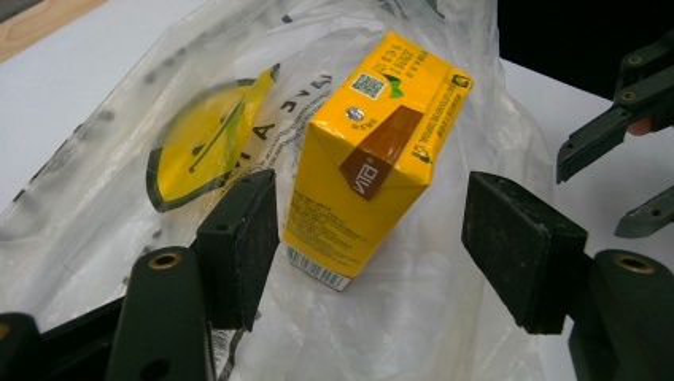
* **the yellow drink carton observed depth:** 0.11 m
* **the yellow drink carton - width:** 0.04 m
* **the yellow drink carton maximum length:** 0.12 m
